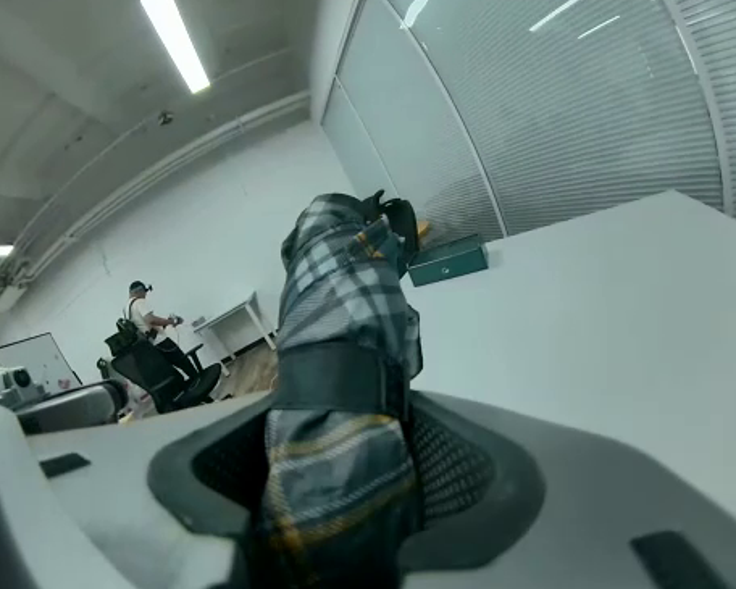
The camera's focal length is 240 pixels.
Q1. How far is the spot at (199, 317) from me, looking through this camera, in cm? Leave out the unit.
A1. 279.4

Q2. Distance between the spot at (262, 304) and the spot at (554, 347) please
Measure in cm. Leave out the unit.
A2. 319.8

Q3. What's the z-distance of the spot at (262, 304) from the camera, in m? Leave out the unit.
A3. 3.054

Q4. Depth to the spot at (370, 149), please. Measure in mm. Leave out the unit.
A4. 2036

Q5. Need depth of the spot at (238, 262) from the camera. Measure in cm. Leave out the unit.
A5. 284.0

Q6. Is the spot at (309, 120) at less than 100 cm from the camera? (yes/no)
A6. No

